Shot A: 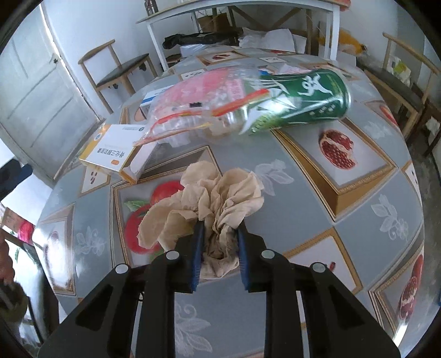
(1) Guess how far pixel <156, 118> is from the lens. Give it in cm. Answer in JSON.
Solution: {"answer_cm": 13.2}
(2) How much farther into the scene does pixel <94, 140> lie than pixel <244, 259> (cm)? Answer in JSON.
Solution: {"answer_cm": 12.1}
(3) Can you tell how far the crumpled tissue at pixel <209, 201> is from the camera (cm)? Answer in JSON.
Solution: {"answer_cm": 11.8}
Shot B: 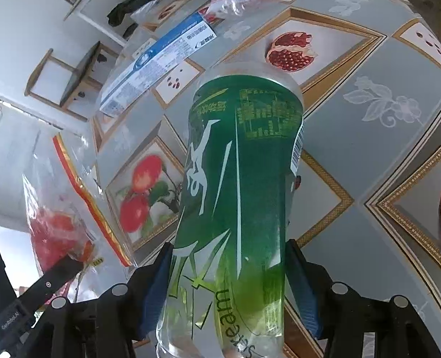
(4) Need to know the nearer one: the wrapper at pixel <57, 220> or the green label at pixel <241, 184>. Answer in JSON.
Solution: {"answer": "green label"}
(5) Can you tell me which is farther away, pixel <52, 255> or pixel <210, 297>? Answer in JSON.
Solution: {"answer": "pixel <52, 255>"}
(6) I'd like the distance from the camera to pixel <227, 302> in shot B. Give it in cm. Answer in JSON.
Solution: {"answer_cm": 8.1}
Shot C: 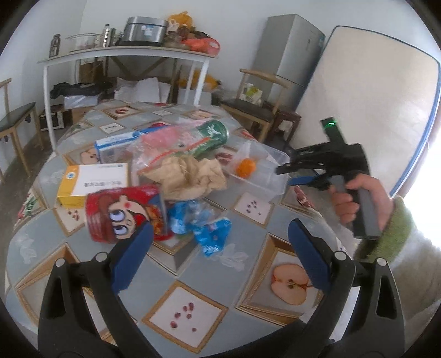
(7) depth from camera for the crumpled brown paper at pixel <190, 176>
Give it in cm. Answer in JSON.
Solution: {"answer_cm": 25.0}
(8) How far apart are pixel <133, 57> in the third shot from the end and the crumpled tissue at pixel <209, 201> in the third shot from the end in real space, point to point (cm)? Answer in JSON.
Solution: {"answer_cm": 180.3}
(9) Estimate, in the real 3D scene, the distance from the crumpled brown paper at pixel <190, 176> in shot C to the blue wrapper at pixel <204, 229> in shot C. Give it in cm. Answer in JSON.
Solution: {"answer_cm": 8.2}
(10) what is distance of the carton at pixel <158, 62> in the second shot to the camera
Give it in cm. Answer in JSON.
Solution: {"answer_cm": 26.2}
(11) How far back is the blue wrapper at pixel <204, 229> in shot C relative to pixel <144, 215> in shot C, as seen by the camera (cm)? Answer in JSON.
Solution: {"answer_cm": 5.2}
